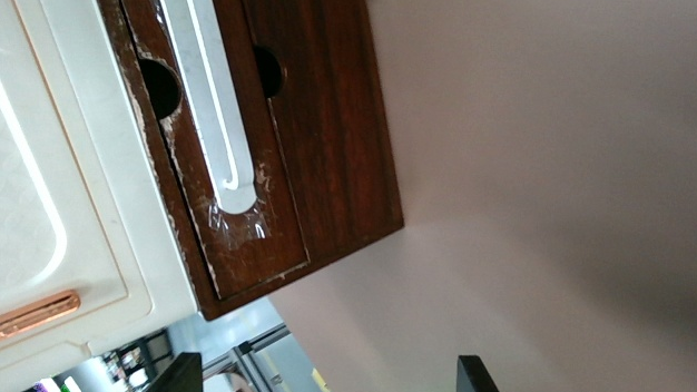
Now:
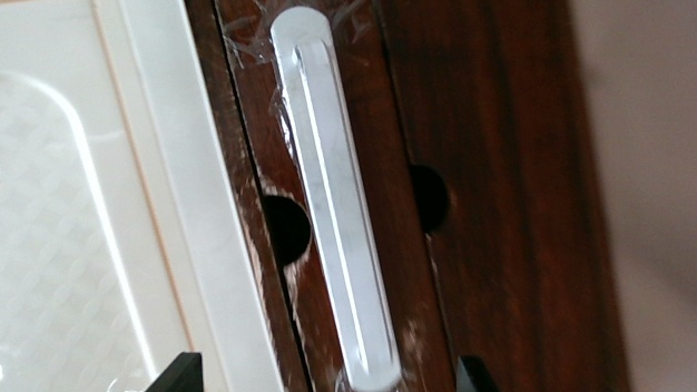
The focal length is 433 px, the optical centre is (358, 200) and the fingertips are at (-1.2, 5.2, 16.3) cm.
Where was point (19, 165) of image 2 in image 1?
out of view
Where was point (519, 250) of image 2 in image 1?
[330, 112]
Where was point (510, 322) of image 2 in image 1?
[327, 163]
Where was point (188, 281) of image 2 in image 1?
[78, 126]
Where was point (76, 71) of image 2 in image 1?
out of view
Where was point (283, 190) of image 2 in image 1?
[157, 56]
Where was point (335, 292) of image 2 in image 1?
[205, 136]
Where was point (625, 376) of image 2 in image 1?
[398, 201]
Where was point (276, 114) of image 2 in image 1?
out of view
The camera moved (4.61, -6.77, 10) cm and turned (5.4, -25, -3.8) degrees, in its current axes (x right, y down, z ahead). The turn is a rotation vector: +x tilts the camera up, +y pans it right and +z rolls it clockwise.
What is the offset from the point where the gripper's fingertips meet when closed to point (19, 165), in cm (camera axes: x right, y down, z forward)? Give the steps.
In image 1: out of view, so can't triangulate
Depth ≈ 20.2 cm
Right of the camera ≈ -16.0 cm
Down from the camera ≈ -1.7 cm
Offset = (right, down, depth) − fingertips = (-16.0, -1.7, 20.2) − (-1.2, 5.2, 16.3) = (-14.8, -6.9, 3.9) cm
Is that point where the fingertips would close? no
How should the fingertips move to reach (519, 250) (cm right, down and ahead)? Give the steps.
In image 1: (330, 112)
Lens distortion: small
Without the rotation = (330, 112) rotated by (-5.4, 25, 3.8) degrees = (531, 154)
Parallax in y = 154 − 250 = -96 px
Pixels from centre = 154 − 200 = -46 px
Depth = (focal length × move down − pixels from centre × move ahead) / parallax = (433 × (-6.77) − (-46) × 10) / (-96) = (-2931.41 − (-460)) / (-96) = -2471.41 / (-96) = 25.7 cm
Right of the camera = (x − centre x) × depth / focal length = (519 − 358) × 25.7 / 433 = 9.6 cm
Down from the camera = (y − centre y) × depth / focal length = (250 − 200) × 25.7 / 433 = 3.0 cm
Offset = (right, down, depth) − fingertips = (9.6, 3.0, 25.7) − (-1.2, 5.2, 16.3) = (10.8, -2.2, 9.4) cm
Is that point where the fingertips would close? no
